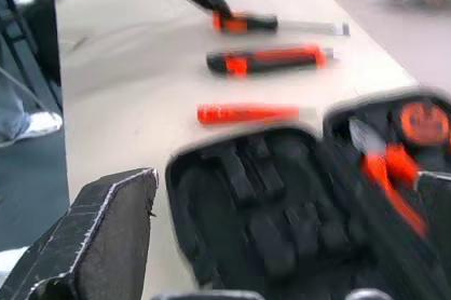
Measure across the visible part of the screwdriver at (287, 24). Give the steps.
Physical size ≈ 17.9 cm
Edge pixels: (212, 22), (348, 27)
Size in pixels = √((348 − 212)² + (27 − 22)²) = 136 px
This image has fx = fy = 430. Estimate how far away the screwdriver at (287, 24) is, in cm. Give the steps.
Depth = focal length × physical size ÷ size in pixels = 430 × 17.9 ÷ 136 = 56.6 cm
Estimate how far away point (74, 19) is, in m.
0.586
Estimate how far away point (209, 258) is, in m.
0.303
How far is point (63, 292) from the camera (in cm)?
5.8
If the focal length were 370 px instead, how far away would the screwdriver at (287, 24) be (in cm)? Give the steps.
Depth = focal length × physical size ÷ size in pixels = 370 × 17.9 ÷ 136 = 48.7 cm
